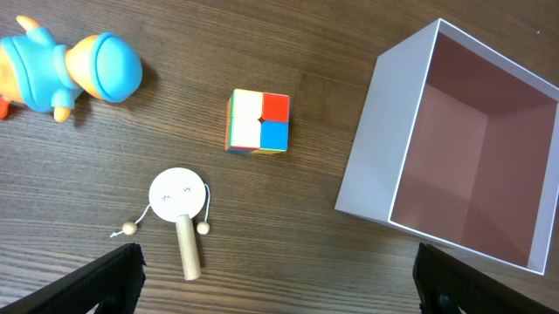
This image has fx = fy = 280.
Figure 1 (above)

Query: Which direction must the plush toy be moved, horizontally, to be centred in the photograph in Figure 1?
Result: Right.
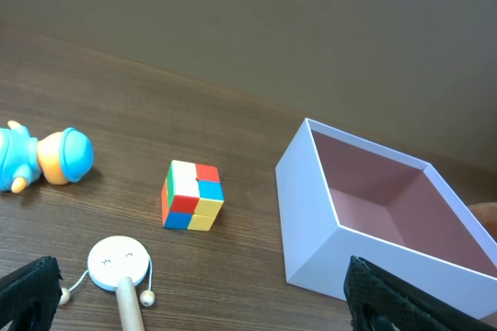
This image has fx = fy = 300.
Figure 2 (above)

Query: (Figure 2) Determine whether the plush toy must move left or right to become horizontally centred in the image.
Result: Right.
